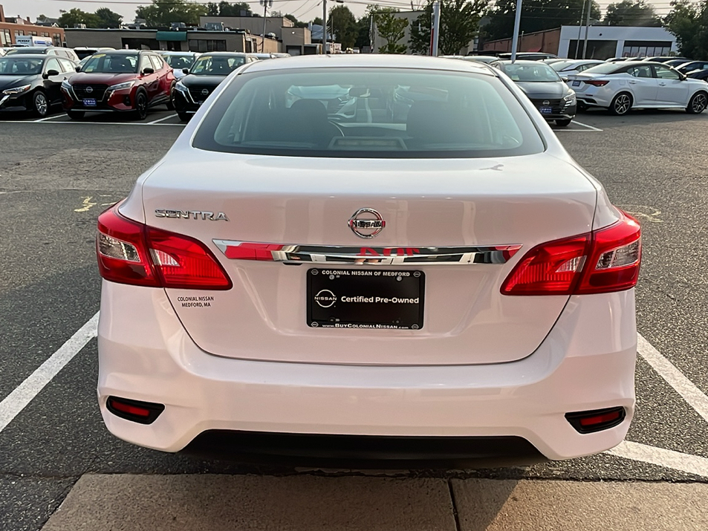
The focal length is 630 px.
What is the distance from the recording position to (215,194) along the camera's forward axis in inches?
70.5

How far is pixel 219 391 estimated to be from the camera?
1.84 metres

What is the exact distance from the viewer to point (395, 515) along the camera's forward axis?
2.32 meters

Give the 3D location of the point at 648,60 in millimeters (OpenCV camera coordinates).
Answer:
(9153, -6380, 19654)

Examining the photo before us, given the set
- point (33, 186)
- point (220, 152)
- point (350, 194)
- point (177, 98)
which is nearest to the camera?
point (350, 194)

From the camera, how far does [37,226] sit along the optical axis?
596 cm

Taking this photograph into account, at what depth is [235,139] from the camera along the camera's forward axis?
236cm

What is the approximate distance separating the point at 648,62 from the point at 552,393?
64.6 feet

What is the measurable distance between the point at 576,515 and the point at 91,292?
3.38 metres

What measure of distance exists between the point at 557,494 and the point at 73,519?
5.91ft

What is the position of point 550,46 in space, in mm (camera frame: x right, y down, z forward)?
(24349, -27209, 78440)

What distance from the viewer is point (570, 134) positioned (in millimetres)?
13638

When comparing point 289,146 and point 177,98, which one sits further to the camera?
point 177,98

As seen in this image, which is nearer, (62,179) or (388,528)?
(388,528)

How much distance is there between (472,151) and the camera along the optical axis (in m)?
2.25

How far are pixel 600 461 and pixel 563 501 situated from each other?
1.08ft

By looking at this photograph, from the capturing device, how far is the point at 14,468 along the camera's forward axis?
2.52 m

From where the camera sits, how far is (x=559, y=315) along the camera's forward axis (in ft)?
6.13

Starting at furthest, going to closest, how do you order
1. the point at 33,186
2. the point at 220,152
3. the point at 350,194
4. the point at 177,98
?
the point at 177,98 → the point at 33,186 → the point at 220,152 → the point at 350,194

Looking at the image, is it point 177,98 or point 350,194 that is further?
point 177,98

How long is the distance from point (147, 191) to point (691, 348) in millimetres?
3175

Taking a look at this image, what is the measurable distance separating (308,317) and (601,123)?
16.1 meters

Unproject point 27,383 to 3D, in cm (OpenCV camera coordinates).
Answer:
(-164, 59, 316)
